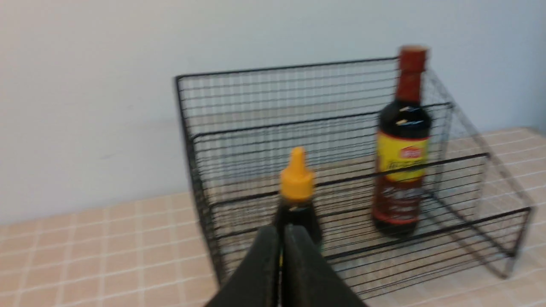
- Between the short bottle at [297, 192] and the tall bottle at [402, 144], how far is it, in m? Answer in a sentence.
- The real-world distance between the tall bottle at [402, 144] and the short bottle at [297, 192] is approximately 0.169 meters.
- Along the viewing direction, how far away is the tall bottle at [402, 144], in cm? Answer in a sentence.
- The range from the camera to the tall bottle at [402, 144] is 45.0 centimeters.
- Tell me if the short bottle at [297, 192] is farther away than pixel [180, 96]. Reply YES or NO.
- NO
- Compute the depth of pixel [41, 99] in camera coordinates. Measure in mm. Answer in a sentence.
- Pixel [41, 99] lies at roughly 531 millimeters from the camera.
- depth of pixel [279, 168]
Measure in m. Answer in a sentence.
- Pixel [279, 168] has a depth from the camera of 0.719 meters.
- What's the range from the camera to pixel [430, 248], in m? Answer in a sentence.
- Pixel [430, 248] sits 0.539 meters from the camera.
